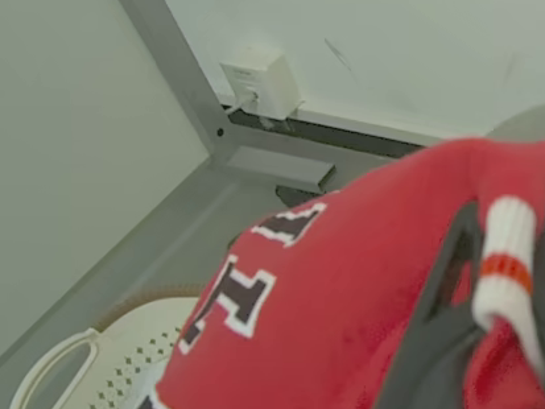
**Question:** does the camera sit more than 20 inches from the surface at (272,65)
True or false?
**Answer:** true

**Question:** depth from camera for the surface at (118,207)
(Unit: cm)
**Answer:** 91.4 centimetres

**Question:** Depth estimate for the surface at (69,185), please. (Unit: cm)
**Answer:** 85.9 centimetres

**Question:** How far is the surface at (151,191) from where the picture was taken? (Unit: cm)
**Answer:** 94.0 centimetres

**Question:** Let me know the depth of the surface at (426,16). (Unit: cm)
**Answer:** 68.3 centimetres

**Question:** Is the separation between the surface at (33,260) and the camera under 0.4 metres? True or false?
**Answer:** false

